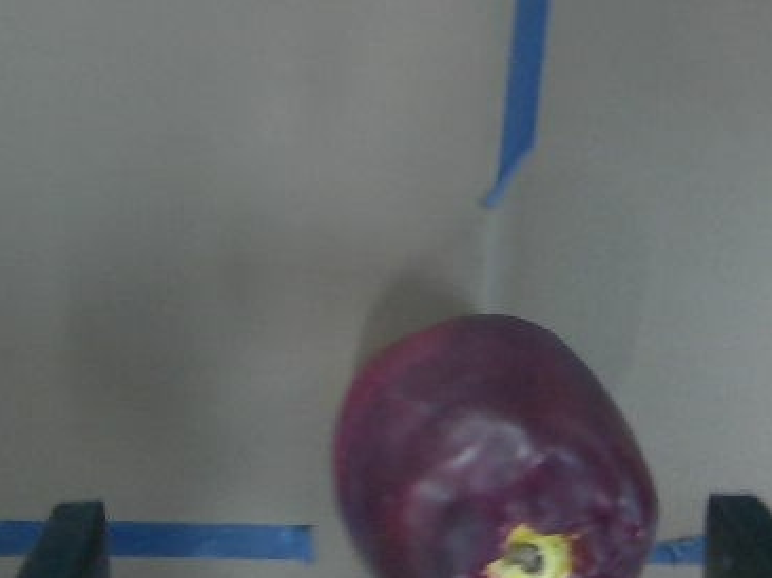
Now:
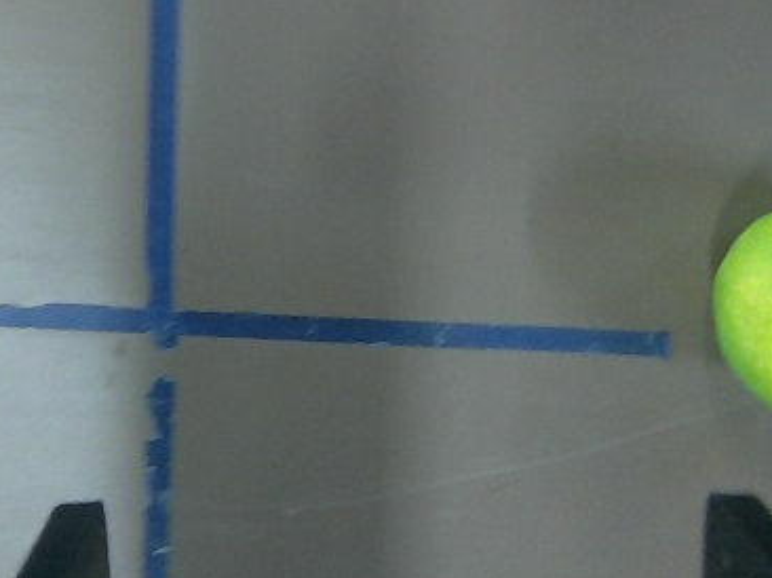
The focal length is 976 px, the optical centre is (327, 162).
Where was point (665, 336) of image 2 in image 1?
[306, 531]
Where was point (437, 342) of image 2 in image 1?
out of view
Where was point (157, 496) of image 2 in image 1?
out of view
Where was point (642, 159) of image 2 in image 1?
[266, 288]
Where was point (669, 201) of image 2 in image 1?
[308, 346]
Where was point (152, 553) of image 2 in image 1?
out of view
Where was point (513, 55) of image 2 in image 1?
[75, 144]
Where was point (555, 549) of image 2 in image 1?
out of view
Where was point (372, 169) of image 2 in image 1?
out of view
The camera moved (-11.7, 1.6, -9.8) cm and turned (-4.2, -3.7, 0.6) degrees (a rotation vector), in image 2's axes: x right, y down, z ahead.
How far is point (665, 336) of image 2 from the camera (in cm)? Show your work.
Match in image 1: (306, 531)
Lens distortion: small
Corrected for the turn = (306, 531) rotated by (4.2, 3.7, -0.6) degrees = (372, 451)
Parallax in x = 372 - 665 = -293 px
Pixels from centre = 372 - 327 = 45 px
Depth = (focal length · move right - pixels from centre · move ahead) / parallax = (976 · (-11.7) - 45 · (-9.8)) / (-293) = (-11419.2 - (-441)) / (-293) = -10978.2 / (-293) = 37.5 cm
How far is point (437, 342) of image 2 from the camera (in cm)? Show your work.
Match in image 1: out of view, so can't triangulate
Depth ≈ 37.0 cm
